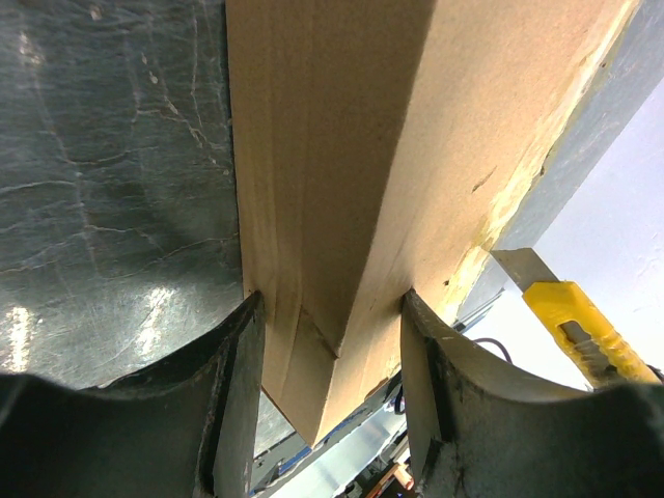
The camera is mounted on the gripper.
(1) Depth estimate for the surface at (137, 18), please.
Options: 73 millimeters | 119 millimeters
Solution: 73 millimeters
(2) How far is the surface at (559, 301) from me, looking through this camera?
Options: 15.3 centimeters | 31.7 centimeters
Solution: 15.3 centimeters
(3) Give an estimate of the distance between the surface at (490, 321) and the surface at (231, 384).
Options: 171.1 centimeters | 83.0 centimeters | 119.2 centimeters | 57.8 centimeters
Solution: 83.0 centimeters
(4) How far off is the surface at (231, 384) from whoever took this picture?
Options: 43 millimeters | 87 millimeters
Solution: 87 millimeters
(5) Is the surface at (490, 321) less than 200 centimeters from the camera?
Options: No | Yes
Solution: Yes
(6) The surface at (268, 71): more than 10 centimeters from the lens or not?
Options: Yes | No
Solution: No
